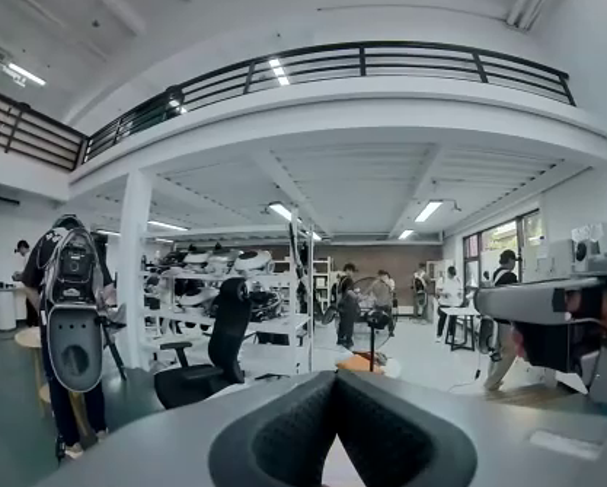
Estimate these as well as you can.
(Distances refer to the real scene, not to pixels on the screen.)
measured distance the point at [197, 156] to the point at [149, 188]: 0.87 meters.
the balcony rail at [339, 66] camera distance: 1.99 meters.
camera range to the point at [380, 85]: 1.54 meters.
